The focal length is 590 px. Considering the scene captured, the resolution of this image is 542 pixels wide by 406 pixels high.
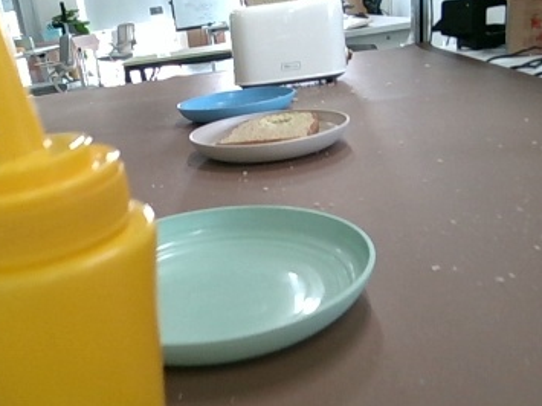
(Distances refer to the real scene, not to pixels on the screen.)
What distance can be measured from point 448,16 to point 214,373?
4.843ft

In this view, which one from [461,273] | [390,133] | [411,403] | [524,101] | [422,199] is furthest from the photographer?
[524,101]

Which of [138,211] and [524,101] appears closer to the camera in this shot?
[138,211]

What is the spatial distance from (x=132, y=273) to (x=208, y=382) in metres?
0.20

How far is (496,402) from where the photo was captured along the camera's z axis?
0.851 feet

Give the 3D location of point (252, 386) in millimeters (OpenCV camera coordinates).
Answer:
(-9, 89, 282)

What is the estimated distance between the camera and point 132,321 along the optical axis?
11.0 cm

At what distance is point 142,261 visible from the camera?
0.367 feet

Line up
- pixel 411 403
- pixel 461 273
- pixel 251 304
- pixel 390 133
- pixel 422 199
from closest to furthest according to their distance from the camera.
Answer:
pixel 411 403 → pixel 251 304 → pixel 461 273 → pixel 422 199 → pixel 390 133

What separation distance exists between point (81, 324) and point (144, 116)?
1.04 metres

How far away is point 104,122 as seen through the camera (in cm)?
108.2

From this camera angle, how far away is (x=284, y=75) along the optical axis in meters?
1.22

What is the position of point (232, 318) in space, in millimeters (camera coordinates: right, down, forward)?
(-22, 66, 334)

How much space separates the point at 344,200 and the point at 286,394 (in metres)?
0.28

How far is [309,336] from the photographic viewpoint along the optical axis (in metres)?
0.30

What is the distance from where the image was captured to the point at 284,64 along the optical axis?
121.3 centimetres

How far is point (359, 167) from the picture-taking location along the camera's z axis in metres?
0.63

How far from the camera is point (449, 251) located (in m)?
0.41

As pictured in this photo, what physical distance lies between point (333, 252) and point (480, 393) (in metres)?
0.15

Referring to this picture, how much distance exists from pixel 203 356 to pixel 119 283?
182 mm

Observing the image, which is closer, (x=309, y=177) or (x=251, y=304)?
(x=251, y=304)

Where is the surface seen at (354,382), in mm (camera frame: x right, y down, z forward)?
(40, 85, 280)

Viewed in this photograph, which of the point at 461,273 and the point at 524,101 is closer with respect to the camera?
the point at 461,273
